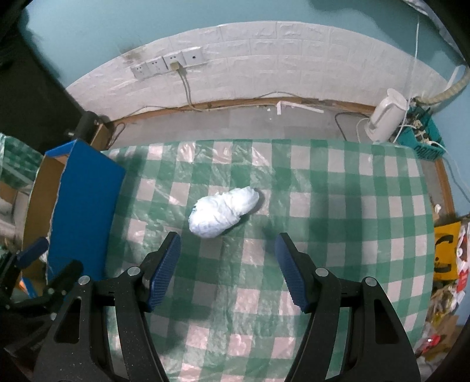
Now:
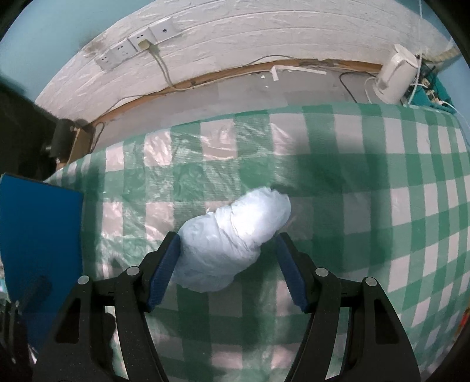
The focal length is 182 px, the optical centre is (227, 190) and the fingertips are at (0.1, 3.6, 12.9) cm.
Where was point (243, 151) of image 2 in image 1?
[234, 160]
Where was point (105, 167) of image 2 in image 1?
[147, 157]
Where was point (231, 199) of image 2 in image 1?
[224, 186]
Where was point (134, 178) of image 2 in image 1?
[167, 166]
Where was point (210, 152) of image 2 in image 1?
[217, 158]
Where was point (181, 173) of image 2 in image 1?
[197, 168]
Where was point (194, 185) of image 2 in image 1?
[204, 175]
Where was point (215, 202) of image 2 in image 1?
[215, 186]
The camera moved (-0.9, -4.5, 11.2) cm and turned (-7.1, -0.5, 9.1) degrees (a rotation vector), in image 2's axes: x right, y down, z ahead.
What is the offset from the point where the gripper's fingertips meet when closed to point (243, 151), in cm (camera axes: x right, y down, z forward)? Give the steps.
Match in image 1: (234, 160)
Lens distortion: too large to triangulate
Estimated depth ≈ 14.5 cm
Right of the camera = (x - centre x) · depth / focal length = (243 - 227) · 14.5 / 182 = 1.3 cm
Down from the camera = (y - centre y) · depth / focal length = (151 - 190) · 14.5 / 182 = -3.1 cm
From the fingertips = (right, down, depth) - fingertips = (1.3, -3.1, 14.5) - (0.1, 3.6, 12.9) = (1.2, -6.7, 1.6) cm
Between the fingers? no
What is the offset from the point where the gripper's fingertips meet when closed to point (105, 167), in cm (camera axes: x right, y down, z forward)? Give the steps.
Match in image 1: (147, 157)
Lens distortion: too large to triangulate
Estimated depth ≈ 17.0 cm
Right of the camera ≈ -13.7 cm
Down from the camera ≈ -2.5 cm
From the fingertips = (right, down, depth) - fingertips = (-13.7, -2.5, 17.0) - (0.1, 3.6, 12.9) = (-13.8, -6.1, 4.1) cm
Between the fingers? no
